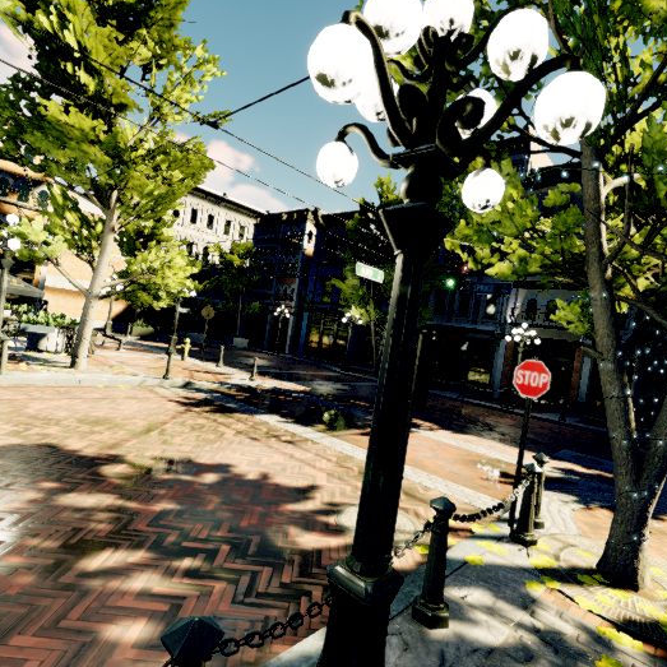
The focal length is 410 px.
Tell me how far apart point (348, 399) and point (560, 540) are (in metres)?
9.74

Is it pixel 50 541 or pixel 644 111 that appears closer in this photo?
pixel 50 541

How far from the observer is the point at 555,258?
13.7 ft

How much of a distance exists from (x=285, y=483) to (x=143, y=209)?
408 inches

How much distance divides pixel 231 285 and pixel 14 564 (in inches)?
1135

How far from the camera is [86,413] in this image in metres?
7.87

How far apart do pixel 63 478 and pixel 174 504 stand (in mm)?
1428

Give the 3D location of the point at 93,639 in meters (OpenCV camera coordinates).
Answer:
(-1.50, 1.93, 2.63)

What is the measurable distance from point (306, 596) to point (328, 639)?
1492 millimetres

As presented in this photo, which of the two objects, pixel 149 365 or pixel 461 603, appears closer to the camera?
pixel 461 603

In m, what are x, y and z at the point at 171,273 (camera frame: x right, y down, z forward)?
(-4.93, -1.82, 12.91)

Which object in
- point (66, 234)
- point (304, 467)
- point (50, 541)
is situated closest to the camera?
point (50, 541)

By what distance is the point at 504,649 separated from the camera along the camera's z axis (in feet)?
8.85

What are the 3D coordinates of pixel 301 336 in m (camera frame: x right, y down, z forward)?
(-2.39, 0.24, 32.24)

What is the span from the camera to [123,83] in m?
9.51

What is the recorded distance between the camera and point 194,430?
7.70 m

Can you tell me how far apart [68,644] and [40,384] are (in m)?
8.97

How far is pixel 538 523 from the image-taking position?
4790mm

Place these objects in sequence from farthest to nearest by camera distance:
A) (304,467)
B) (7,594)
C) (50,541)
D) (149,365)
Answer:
1. (149,365)
2. (304,467)
3. (50,541)
4. (7,594)

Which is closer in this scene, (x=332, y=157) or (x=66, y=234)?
(x=332, y=157)

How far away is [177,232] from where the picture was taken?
122 feet

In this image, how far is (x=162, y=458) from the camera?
6014 mm

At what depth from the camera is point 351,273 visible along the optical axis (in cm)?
2226
